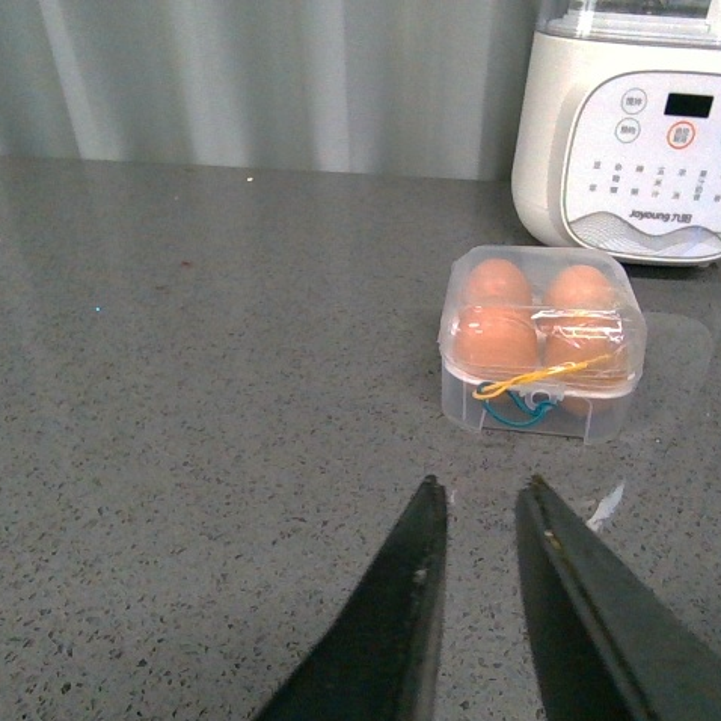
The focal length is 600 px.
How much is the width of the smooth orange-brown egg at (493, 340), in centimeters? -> Somewhere near 3.9 centimeters.
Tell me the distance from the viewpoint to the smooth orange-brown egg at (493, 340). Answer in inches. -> Its depth is about 11.3 inches.
